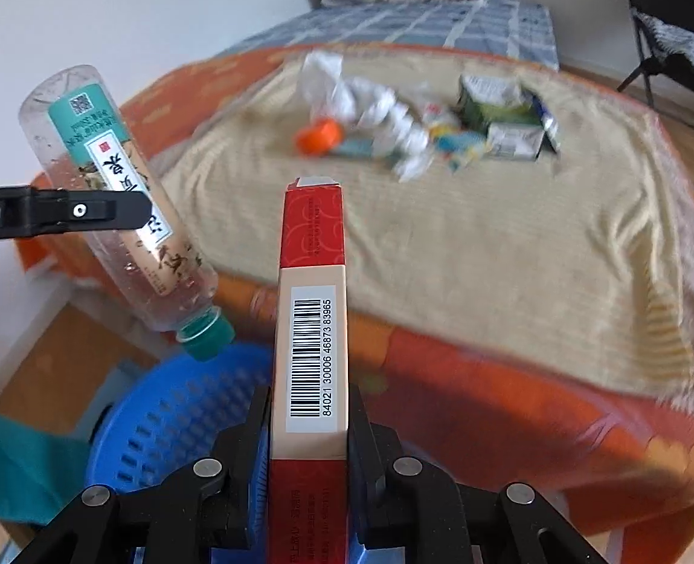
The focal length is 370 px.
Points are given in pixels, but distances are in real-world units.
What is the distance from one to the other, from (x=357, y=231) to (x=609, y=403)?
0.730 ft

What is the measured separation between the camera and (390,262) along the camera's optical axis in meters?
0.266

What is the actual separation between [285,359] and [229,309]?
18.6cm

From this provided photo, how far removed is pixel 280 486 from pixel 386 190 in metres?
0.265

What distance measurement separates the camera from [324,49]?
0.662 m

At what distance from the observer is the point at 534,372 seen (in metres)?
0.206

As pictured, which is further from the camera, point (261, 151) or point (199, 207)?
point (261, 151)

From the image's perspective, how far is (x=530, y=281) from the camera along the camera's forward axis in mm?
241

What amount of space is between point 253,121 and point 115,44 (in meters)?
0.677

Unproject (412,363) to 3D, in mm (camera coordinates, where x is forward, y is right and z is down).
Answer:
(223, 41, 50)

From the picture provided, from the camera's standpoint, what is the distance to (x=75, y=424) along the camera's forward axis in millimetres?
540

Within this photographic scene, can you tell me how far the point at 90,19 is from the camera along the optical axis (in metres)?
0.584

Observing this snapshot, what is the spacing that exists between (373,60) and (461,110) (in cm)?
24.9

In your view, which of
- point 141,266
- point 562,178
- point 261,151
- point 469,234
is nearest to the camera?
point 141,266

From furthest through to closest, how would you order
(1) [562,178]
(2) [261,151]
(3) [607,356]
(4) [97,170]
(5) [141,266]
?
(2) [261,151] > (1) [562,178] > (3) [607,356] > (5) [141,266] > (4) [97,170]

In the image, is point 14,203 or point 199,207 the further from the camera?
point 199,207

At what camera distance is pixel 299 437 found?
3.73 inches

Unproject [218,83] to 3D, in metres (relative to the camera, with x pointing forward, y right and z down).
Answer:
(0.640, -0.246, -0.405)

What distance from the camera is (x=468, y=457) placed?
26.1 cm

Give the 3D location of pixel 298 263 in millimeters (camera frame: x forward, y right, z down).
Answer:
(120, -16, -6)

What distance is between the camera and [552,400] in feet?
0.638

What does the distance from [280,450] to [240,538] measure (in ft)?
0.111

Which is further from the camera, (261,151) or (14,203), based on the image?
(261,151)
